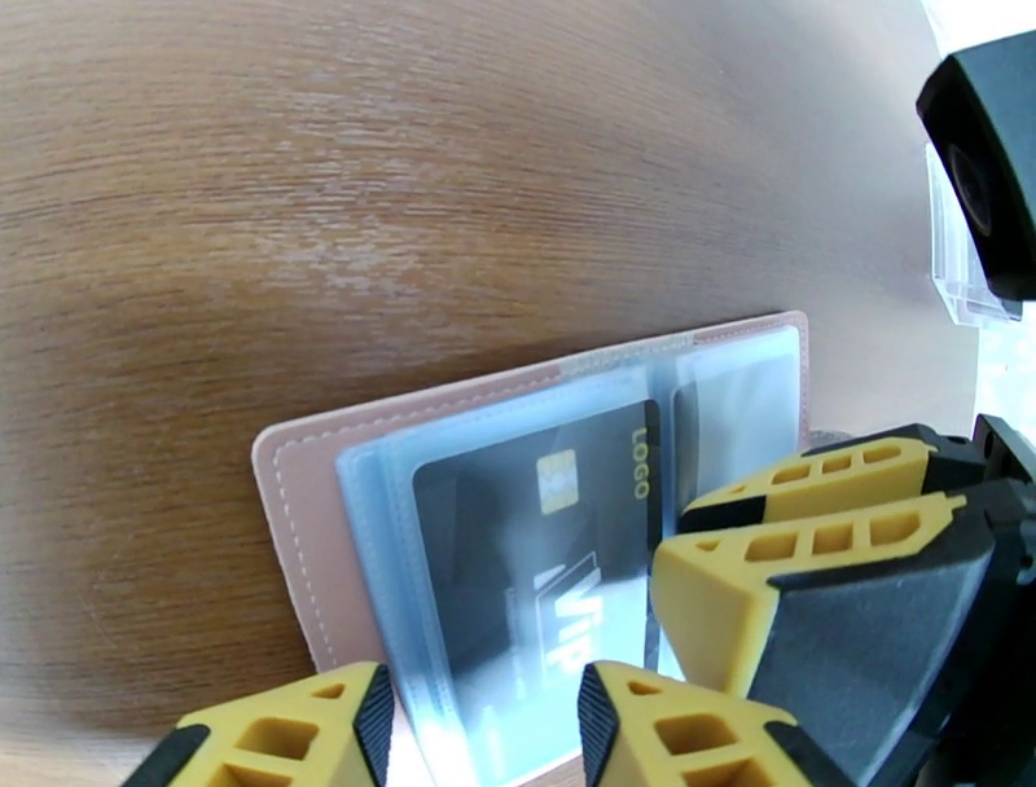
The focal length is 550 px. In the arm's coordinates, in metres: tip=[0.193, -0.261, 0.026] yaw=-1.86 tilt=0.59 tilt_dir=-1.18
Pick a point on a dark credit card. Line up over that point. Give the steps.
Dark credit card: pixel (544, 544)
Spot straight below the gripper: (474, 645)
Offset right in the image ≈ 0.016 m
Offset up in the image ≈ 0.020 m
Image right, in the arm's axes = (cos(yaw), sin(yaw)) = (cos(-1.86), sin(-1.86)) = (-0.285, -0.958)
Image up, in the arm's axes = (-sin(yaw), cos(yaw)) = (0.958, -0.285)
Move = offset right × image right + offset up × image up = 0.016 × (-0.285, -0.958) + 0.020 × (0.958, -0.285) = (0.015, -0.021) m
Goal = tip + move = (0.193, -0.261) + (0.015, -0.021) = (0.208, -0.282) m
Length of the move = √(0.015² + (-0.021)²) = 0.026 m
Lined up before the move (within 0.02 m)? 0.026 ≥ 0.02, so no
